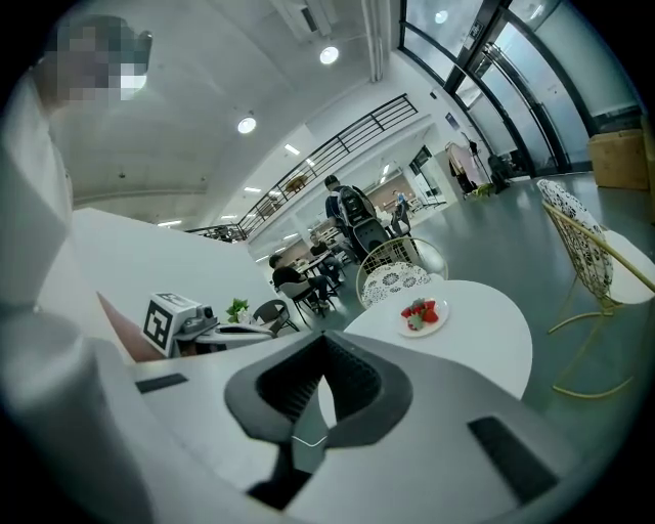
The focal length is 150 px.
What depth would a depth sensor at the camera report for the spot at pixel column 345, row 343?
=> 8.4 cm
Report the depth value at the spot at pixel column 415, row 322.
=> 24.9 cm
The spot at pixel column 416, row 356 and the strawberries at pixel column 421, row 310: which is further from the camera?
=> The strawberries at pixel column 421, row 310
